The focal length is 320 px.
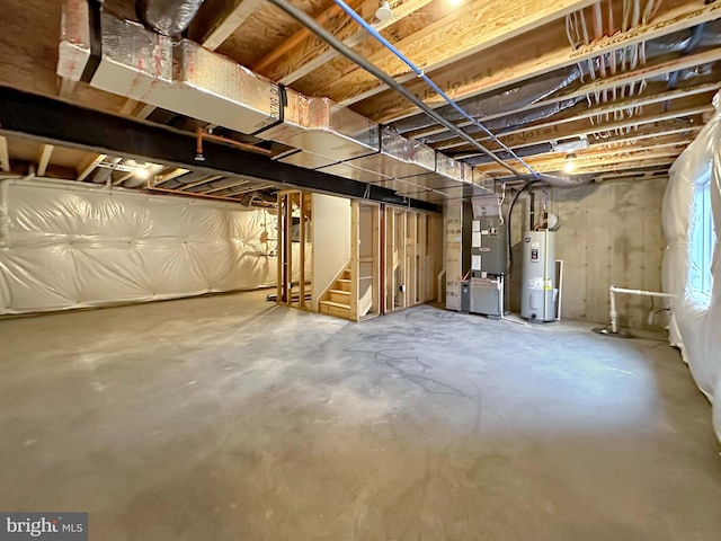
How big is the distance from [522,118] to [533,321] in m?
3.42

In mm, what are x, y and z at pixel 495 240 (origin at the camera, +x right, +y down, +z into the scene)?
(2236, -496, 5238)

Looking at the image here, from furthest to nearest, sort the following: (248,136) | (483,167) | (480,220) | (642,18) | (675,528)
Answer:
(480,220), (483,167), (248,136), (642,18), (675,528)

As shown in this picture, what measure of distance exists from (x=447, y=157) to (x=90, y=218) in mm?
6201

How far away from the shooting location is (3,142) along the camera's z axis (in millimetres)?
3604

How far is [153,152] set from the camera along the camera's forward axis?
2.56 meters

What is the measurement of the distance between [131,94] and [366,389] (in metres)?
2.49

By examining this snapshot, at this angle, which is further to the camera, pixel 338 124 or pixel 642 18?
pixel 338 124

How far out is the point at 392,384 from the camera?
8.75ft

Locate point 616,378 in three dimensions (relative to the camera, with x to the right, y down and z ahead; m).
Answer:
(2.29, 0.96, 2.82)

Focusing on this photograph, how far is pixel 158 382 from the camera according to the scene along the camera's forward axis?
2.70 meters

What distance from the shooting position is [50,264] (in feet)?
17.3

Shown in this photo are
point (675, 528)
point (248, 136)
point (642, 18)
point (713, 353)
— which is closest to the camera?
point (675, 528)

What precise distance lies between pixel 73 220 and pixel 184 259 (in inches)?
74.7

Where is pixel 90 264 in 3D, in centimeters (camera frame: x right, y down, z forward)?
(-486, -11, 568)

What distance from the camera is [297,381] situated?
108 inches

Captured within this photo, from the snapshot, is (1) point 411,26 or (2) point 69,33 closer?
(2) point 69,33

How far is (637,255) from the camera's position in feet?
15.6

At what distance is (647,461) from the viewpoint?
1.72 meters

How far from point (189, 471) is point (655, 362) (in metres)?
4.21

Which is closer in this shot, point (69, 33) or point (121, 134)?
point (69, 33)

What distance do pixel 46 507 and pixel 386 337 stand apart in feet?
10.5

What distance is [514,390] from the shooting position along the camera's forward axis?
255cm
